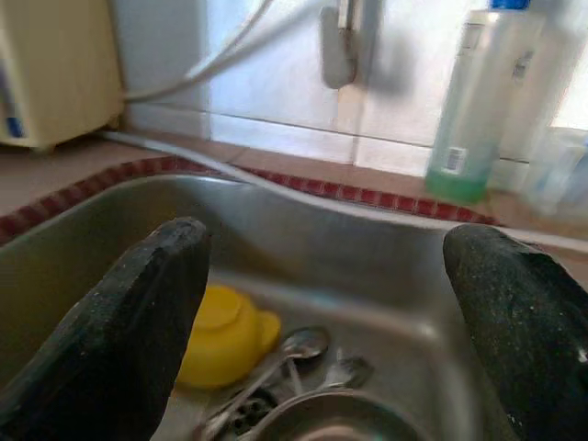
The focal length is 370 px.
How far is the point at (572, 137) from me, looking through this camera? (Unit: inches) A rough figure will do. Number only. 14
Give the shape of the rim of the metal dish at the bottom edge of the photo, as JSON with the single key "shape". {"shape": "round"}
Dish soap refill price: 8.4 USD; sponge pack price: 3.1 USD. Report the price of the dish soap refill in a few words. 8.4 USD
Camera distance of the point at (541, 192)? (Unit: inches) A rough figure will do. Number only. 14
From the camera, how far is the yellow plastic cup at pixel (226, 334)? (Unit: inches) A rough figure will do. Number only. 14
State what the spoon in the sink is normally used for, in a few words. Eating or stirring food
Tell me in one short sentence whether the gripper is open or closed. The gripper is open.
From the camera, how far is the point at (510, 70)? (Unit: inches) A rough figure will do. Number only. 12
